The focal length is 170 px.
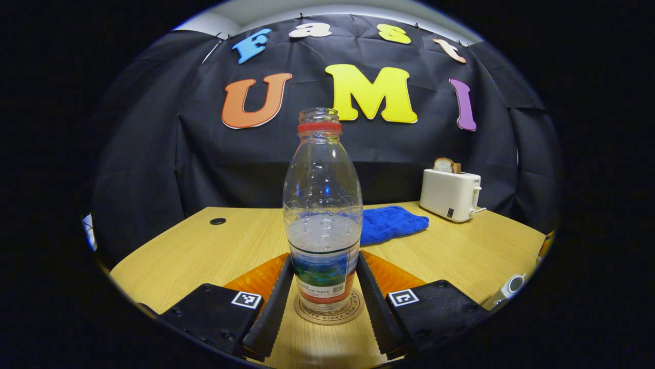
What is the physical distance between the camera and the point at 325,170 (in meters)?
0.094

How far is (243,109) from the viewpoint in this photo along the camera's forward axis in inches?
17.95

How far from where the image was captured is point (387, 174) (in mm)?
505

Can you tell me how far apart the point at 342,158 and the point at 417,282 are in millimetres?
106

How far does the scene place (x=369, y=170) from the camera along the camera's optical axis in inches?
19.58

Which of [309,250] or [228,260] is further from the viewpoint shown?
[228,260]

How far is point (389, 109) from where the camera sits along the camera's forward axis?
465mm

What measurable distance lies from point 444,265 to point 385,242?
0.139m

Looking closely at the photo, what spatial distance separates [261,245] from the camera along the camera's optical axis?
287 mm

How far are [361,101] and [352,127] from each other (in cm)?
11.4

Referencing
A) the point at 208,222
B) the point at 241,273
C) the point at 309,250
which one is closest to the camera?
the point at 309,250

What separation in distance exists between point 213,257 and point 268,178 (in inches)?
12.99

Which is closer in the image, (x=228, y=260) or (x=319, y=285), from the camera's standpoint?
(x=319, y=285)

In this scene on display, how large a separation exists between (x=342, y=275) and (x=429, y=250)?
0.802 ft

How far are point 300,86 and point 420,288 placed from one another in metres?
0.619

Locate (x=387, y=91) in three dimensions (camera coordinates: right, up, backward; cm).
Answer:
(21.3, 37.9, -45.3)

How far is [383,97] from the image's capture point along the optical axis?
457mm

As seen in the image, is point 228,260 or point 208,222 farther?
point 208,222

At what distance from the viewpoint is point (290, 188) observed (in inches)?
3.90

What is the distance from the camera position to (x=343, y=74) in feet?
1.446

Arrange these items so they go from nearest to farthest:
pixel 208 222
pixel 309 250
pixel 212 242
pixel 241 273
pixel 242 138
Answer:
1. pixel 309 250
2. pixel 241 273
3. pixel 212 242
4. pixel 208 222
5. pixel 242 138

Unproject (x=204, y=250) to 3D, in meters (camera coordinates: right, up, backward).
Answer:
(-0.251, -0.149, -0.236)

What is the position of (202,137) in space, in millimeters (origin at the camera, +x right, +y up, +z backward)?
(-467, 208, -447)
